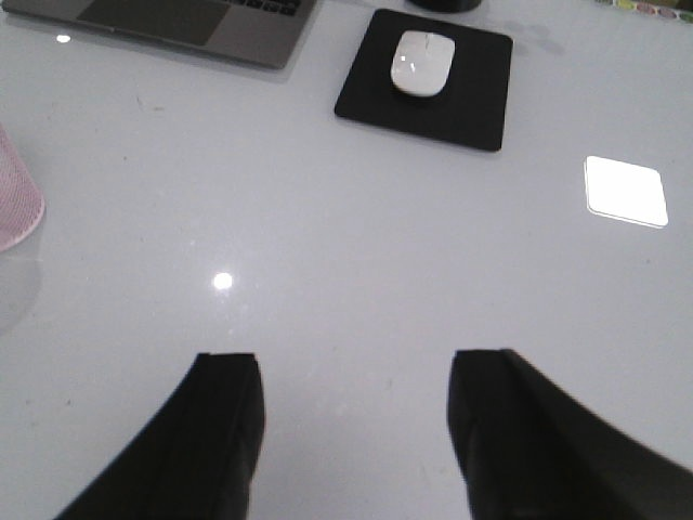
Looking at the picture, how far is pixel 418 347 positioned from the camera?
0.374m

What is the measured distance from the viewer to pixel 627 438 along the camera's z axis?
8.0cm

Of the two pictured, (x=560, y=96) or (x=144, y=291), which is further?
(x=560, y=96)

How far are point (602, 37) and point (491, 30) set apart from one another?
0.453ft

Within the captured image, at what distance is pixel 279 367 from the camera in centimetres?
35.6

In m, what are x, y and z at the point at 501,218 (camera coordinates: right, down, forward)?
(0.135, -0.025, 0.454)

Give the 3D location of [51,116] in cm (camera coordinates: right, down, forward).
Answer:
(-25.8, -11.6, 47.5)

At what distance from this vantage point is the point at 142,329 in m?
0.362

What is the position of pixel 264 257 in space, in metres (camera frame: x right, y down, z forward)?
(-0.060, 0.007, 0.407)

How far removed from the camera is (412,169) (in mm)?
479

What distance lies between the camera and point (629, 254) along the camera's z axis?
44.4cm

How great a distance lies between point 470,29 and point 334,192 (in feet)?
1.007

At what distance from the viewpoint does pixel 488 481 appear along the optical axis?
0.283 ft

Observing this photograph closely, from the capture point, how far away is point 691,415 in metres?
0.364

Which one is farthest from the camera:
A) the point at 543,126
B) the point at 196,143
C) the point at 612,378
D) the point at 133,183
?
the point at 543,126

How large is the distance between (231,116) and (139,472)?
1.487 ft

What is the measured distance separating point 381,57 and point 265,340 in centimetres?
35.0

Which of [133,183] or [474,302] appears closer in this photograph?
[474,302]

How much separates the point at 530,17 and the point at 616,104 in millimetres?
168

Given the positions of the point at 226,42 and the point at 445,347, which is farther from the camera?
the point at 226,42

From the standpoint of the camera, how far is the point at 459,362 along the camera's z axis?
0.356 ft

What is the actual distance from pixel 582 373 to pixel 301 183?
0.260 m

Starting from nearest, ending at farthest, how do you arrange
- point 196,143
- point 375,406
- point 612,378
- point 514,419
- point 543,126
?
point 514,419, point 375,406, point 612,378, point 196,143, point 543,126
